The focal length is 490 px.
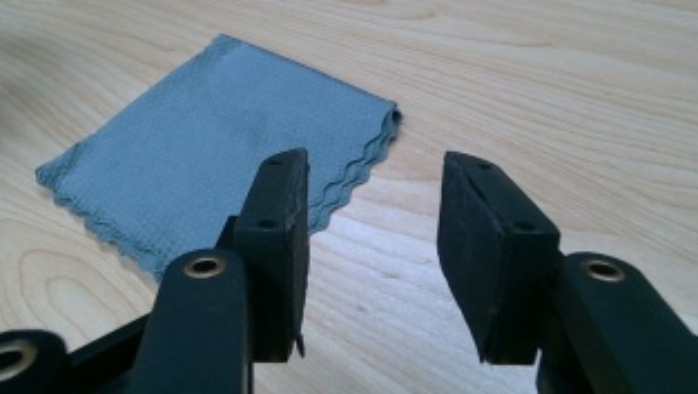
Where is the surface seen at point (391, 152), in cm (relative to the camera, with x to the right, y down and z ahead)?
(1.8, -1.9, 20.8)

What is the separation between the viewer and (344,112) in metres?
0.22

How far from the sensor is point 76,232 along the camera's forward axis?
20.1 centimetres

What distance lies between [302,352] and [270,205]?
0.09 meters

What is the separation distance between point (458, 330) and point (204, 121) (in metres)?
0.15

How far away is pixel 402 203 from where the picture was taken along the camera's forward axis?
7.48 inches

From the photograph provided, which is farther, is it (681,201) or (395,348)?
(681,201)

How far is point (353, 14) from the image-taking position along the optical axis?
280 mm

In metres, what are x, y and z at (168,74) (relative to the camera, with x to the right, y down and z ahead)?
(-0.098, -0.067, 0.258)

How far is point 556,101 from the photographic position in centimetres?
21.5

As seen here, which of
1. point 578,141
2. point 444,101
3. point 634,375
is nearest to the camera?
point 634,375

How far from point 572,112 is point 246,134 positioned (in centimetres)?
14.4

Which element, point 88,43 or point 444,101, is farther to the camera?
point 88,43

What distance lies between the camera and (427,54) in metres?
0.25

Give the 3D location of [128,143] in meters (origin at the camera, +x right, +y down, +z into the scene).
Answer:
(-0.105, -0.025, 0.226)

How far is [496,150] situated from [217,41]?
0.531ft

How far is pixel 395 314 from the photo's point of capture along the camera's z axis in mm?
162

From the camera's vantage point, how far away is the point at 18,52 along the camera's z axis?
0.990 ft

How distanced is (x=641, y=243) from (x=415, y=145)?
3.55 inches

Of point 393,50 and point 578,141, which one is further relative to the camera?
point 393,50

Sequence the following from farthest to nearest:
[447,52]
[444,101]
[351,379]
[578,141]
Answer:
[447,52], [444,101], [578,141], [351,379]

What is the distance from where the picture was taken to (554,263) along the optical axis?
70 mm

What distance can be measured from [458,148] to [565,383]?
0.15 metres
